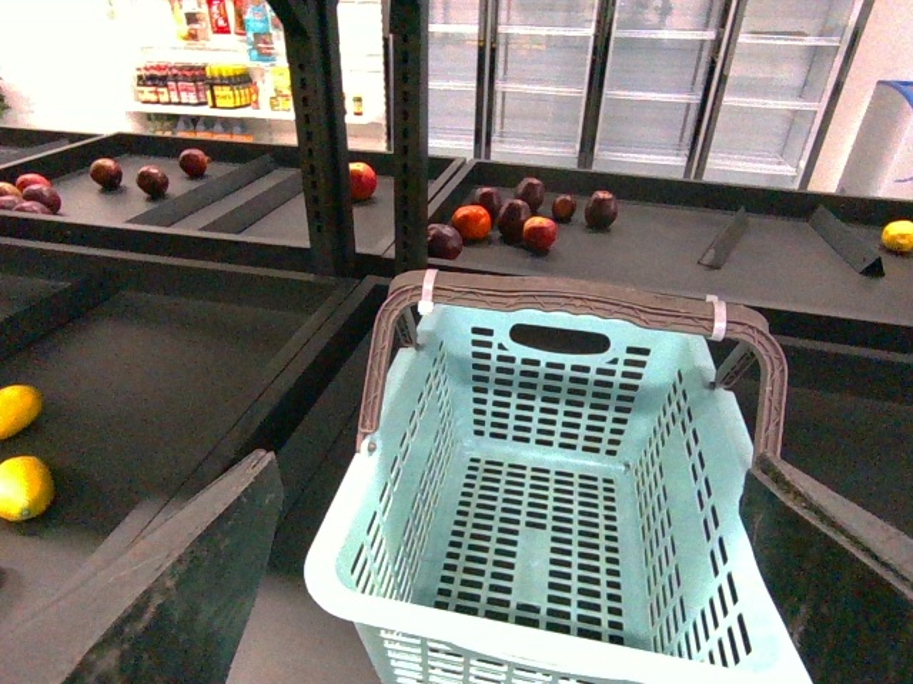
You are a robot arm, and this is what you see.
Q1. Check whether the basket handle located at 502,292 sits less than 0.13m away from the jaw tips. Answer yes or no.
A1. no

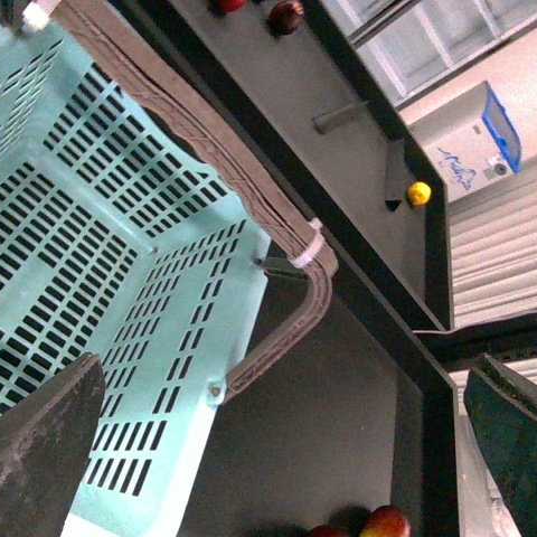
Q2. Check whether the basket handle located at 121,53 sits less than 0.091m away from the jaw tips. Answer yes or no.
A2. no

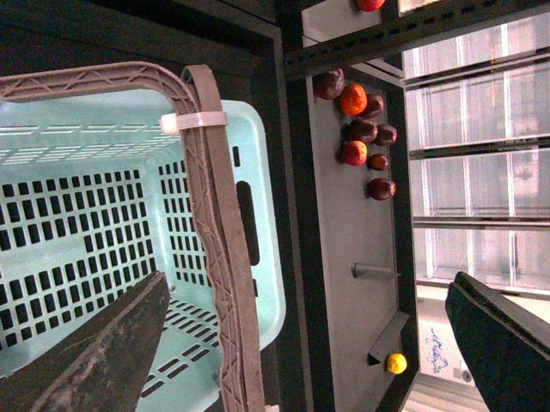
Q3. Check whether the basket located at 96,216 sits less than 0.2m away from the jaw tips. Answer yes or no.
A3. no

